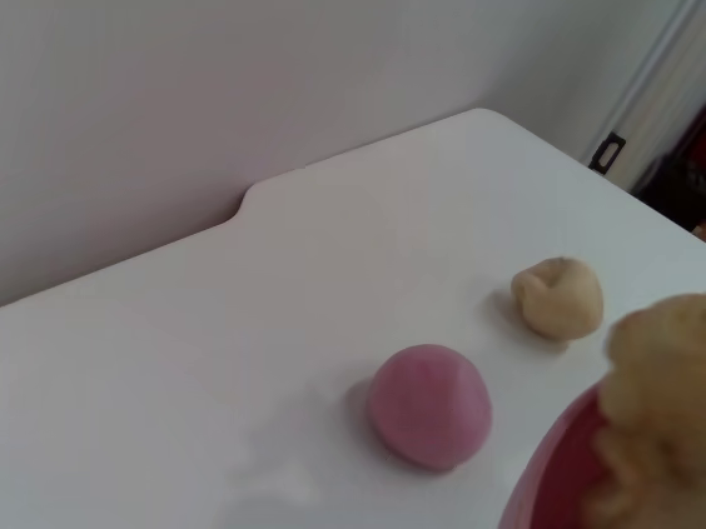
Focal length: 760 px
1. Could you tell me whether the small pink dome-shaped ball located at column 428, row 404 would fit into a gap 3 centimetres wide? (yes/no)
No.
